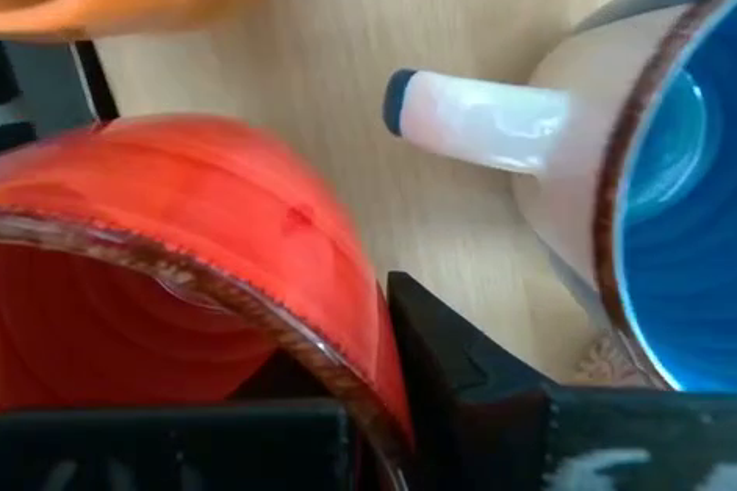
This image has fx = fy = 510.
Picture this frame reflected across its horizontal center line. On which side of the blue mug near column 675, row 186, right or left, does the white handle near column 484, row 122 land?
left
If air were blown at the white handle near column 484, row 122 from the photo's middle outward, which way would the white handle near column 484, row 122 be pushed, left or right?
right
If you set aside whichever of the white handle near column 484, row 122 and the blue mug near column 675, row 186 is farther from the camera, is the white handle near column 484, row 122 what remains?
yes
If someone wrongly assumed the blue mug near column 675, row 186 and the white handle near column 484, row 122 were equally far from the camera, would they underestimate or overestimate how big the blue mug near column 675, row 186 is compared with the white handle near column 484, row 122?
underestimate
